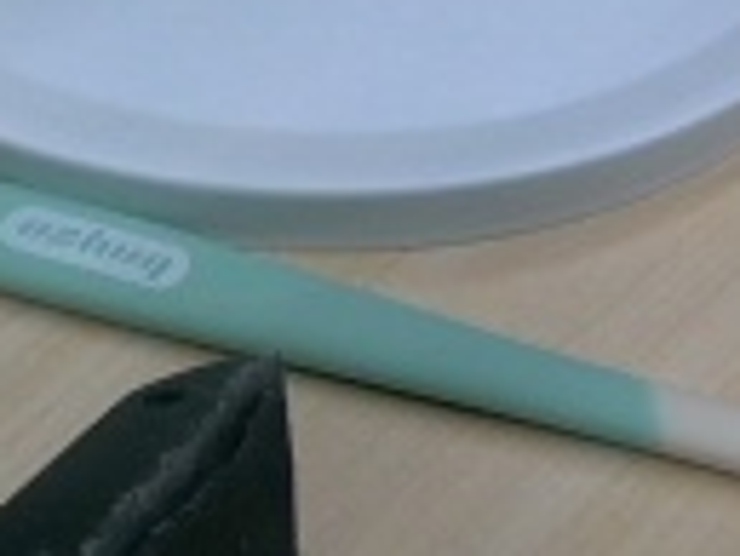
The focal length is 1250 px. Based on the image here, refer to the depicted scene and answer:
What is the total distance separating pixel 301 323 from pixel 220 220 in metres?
0.020

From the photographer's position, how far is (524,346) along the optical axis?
16.3 centimetres

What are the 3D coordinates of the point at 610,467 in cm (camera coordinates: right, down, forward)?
(3.1, 2.5, 15.9)

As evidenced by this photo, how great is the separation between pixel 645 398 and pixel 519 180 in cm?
3.7

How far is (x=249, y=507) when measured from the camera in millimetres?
90

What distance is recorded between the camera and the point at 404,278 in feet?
0.582

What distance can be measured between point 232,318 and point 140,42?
0.153ft

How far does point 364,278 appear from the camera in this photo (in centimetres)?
17.7

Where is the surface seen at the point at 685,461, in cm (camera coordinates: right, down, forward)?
(4.1, 2.4, 15.9)

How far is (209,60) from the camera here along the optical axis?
188 millimetres

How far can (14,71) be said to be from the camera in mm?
186

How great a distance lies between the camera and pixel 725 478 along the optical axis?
15.8 cm

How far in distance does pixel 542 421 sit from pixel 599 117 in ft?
0.157

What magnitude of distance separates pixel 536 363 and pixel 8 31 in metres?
0.089

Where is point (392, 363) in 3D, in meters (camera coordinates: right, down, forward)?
(0.004, 0.011, 0.164)

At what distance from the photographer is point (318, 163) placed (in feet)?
0.576

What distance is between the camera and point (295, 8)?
0.195m
